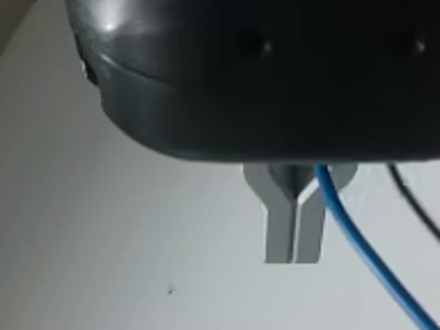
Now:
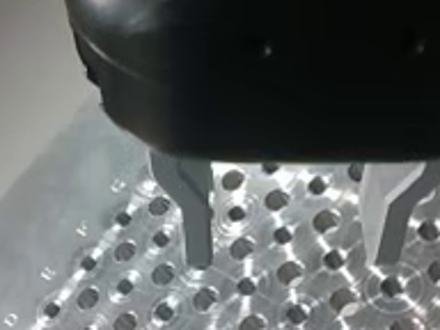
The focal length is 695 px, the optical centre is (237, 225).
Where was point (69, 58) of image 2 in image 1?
[180, 170]
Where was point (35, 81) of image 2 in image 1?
[150, 197]
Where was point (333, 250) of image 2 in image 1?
out of view
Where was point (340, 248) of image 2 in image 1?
out of view
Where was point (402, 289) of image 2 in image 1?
out of view
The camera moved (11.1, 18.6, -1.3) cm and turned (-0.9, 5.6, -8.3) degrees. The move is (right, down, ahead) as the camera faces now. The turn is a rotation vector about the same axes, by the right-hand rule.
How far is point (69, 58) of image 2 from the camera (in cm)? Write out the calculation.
Match in image 1: (180, 170)
Lens distortion: small
Corrected for the turn = (180, 170) rotated by (0.9, -5.6, 8.3) degrees = (120, 146)
Parallax in y = 146 - 58 = 88 px
Pixels from centre = 146 - 225 = -79 px
Depth = (focal length * move down - pixels from centre * move ahead) / parallax = (695 * 18.6 - (-79) * (-1.3)) / 88 = (12927 - 102.7) / 88 = 12824.3 / 88 = 145.7 cm
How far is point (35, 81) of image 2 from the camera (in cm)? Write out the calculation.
Match in image 1: (150, 197)
Lens distortion: small
Corrected for the turn = (150, 197) rotated by (0.9, -5.6, 8.3) degrees = (86, 168)
Parallax in y = 168 - 81 = 87 px
Pixels from centre = 168 - 225 = -57 px
Depth = (focal length * move down - pixels from centre * move ahead) / parallax = (695 * 18.6 - (-57) * (-1.3)) / 87 = (12927 - 74.1) / 87 = 12852.9 / 87 = 147.7 cm
